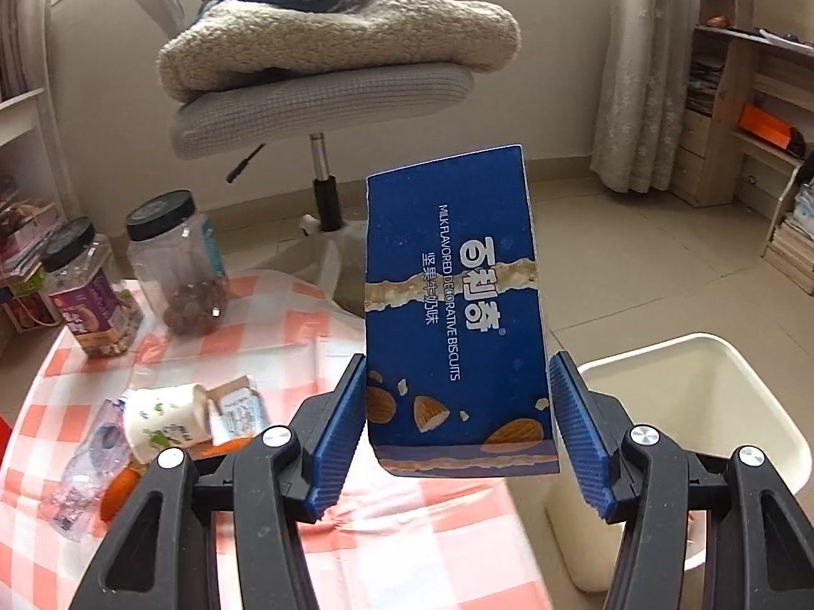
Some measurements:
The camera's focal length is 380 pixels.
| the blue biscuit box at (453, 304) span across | 0.052 m. |
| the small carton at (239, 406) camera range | 0.275 m. |
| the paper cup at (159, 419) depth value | 0.230 m. |
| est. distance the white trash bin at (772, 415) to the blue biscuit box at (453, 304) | 0.392 m. |
